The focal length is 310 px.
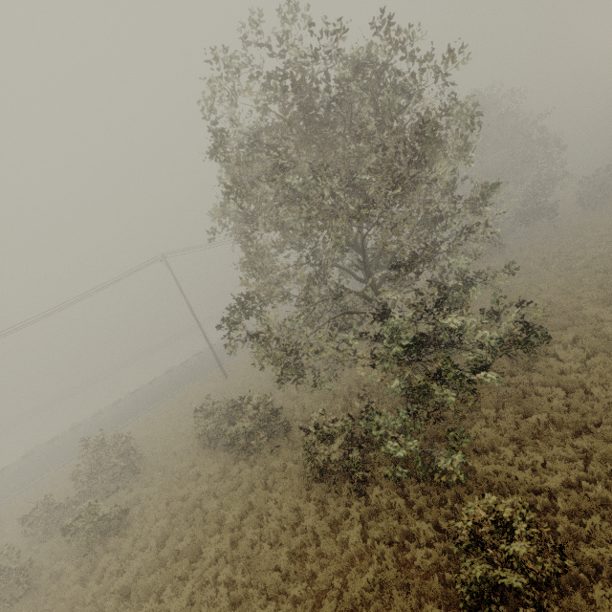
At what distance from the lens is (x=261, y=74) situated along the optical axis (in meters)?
7.96

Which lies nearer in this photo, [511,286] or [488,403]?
[488,403]

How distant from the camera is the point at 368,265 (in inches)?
488

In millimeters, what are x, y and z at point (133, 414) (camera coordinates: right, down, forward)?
(-16393, 10308, 29062)

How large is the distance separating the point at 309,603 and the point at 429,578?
3.31 metres

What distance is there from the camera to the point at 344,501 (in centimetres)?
1069

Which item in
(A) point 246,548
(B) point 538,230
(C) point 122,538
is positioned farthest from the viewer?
(B) point 538,230

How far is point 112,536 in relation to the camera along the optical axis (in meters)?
13.8

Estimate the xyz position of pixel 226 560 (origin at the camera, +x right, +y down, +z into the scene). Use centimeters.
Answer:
(-281, 898, 1078)

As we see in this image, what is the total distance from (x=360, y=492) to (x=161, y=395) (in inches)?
1027

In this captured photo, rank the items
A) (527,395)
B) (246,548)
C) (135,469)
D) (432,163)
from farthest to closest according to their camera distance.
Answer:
(135,469) → (527,395) → (246,548) → (432,163)

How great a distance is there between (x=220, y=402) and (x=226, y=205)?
12.4m

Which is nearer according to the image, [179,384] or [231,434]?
[231,434]

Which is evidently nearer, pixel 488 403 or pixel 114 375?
pixel 488 403

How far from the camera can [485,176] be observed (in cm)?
2962

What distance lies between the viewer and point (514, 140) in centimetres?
2612

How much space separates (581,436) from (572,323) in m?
7.27

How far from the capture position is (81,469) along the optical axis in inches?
663

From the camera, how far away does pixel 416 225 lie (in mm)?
12102

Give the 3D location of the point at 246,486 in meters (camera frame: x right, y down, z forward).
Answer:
(-2.58, 7.78, 13.21)

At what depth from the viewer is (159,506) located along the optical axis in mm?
14508
